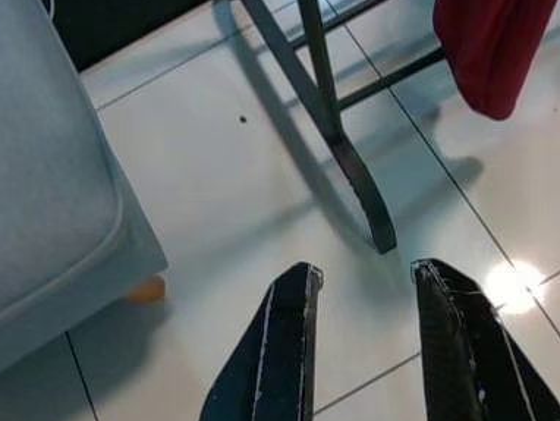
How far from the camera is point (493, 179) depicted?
2.490 ft

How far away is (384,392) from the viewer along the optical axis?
0.707 metres

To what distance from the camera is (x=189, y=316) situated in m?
0.807

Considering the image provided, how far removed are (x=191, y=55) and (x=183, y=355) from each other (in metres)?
0.451

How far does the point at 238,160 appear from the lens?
2.785 ft

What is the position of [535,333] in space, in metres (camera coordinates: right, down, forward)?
(0.301, 0.145, 0.686)

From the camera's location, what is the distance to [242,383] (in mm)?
78

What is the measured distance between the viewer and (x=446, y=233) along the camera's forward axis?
749 millimetres

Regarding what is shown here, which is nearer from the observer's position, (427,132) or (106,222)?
(106,222)

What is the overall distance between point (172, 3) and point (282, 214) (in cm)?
42.8

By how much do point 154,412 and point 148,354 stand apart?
0.074m

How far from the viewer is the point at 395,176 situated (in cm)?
78.8

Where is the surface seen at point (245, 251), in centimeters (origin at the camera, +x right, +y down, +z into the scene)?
(-4.4, 5.4, 80.1)

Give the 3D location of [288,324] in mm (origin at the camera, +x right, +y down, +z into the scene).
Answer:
(1, 16, 87)

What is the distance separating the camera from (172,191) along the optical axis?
0.856 m

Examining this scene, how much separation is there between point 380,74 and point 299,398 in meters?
0.820

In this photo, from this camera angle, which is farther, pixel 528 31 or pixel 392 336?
pixel 392 336

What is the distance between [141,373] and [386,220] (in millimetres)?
380

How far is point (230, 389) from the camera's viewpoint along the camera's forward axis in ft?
0.256

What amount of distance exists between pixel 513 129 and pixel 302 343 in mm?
770

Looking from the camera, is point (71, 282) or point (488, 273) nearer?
point (71, 282)
